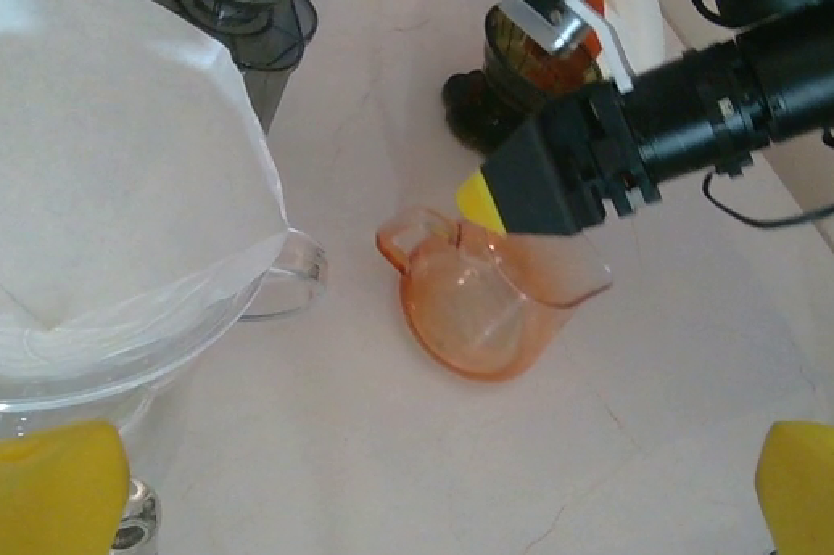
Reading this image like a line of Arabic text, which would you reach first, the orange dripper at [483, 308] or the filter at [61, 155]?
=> The orange dripper.
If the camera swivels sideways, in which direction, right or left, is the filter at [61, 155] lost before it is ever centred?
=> Right.
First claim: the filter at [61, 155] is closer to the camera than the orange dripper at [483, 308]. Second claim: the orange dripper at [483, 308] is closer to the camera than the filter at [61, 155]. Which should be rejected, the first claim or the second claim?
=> The second claim.
